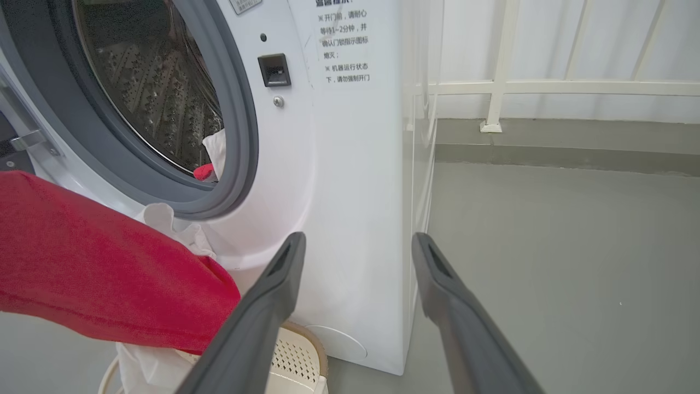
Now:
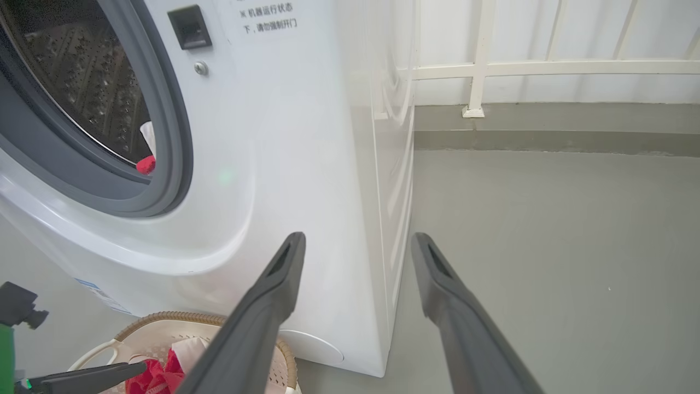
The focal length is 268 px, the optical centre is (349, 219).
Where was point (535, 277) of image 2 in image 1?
[548, 289]
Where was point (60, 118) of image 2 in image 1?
[124, 127]
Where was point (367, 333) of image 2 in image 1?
[393, 331]
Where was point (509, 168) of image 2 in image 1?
[525, 183]
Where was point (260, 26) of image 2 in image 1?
[340, 78]
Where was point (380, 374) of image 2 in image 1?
[400, 372]
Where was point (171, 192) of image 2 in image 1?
[231, 198]
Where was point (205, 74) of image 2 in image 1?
[281, 106]
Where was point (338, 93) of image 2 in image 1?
[395, 129]
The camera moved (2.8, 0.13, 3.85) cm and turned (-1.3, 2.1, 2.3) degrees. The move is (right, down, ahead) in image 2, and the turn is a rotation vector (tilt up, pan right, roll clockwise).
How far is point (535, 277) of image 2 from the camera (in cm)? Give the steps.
Same point in image 1: (548, 289)
Lens distortion: small
Without the rotation = (548, 289) rotated by (1.3, -2.1, -2.3) degrees = (535, 273)
Shift in y = 273 - 277 = -4 px, too small to triangulate
Estimated depth: about 52.9 cm
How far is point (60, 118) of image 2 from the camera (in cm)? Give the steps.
Same point in image 1: (124, 127)
Lens distortion: too large to triangulate
Estimated depth: about 34.7 cm
